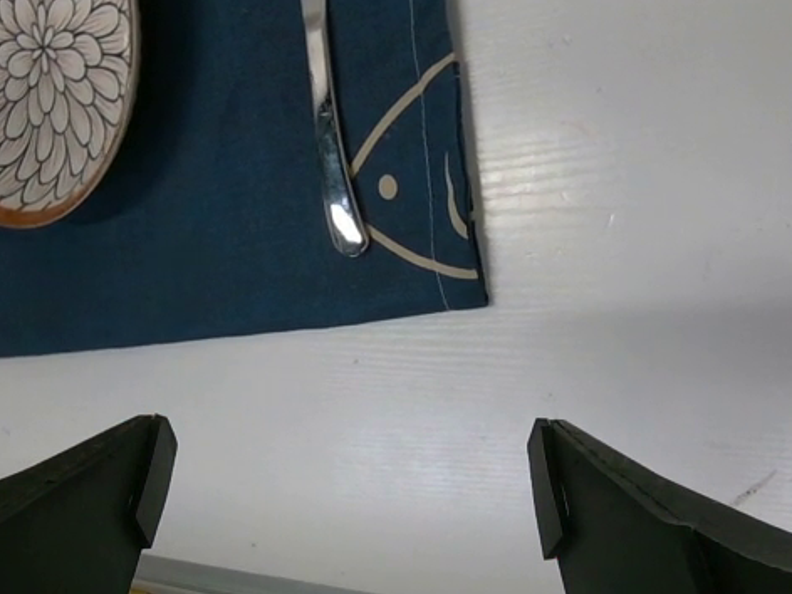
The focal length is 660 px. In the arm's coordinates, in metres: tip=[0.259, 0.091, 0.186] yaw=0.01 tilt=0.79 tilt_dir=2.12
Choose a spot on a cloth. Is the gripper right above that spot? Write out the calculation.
Cloth: at (200, 239)
Spot straight below the gripper: (537, 318)
Error right in the image ≈ -0.188 m
Error up in the image ≈ 0.031 m
Image right, in the arm's axes = (cos(yaw), sin(yaw)) = (cos(0.01), sin(0.01)) = (1.000, 0.010)
Image up, in the arm's axes = (-sin(yaw), cos(yaw)) = (-0.010, 1.000)
Move = error right * image right + error up * image up = -0.188 * (1.000, 0.010) + 0.031 * (-0.010, 1.000) = (-0.188, 0.029) m
New position = tip + move = (0.259, 0.091) + (-0.188, 0.029) = (0.071, 0.120) m
Distance to move = sqrt((-0.188)^2 + 0.029^2) = 0.190 m
Lined up (within 0.02 m)? 0.190 >= 0.02, so no
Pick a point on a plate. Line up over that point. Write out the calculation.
Plate: at (10, 42)
Spot straight below the gripper: (537, 318)
Error right in the image ≈ -0.318 m
Error up in the image ≈ 0.145 m
Image right, in the arm's axes = (cos(yaw), sin(yaw)) = (cos(0.01), sin(0.01)) = (1.000, 0.010)
Image up, in the arm's axes = (-sin(yaw), cos(yaw)) = (-0.010, 1.000)
Move = error right * image right + error up * image up = -0.318 * (1.000, 0.010) + 0.145 * (-0.010, 1.000) = (-0.319, 0.142) m
New position = tip + move = (0.259, 0.091) + (-0.319, 0.142) = (-0.060, 0.233) m
Distance to move = sqrt((-0.319)^2 + 0.142^2) = 0.349 m
Lined up to begin with (within 0.02 m)? 0.349 >= 0.02, so no
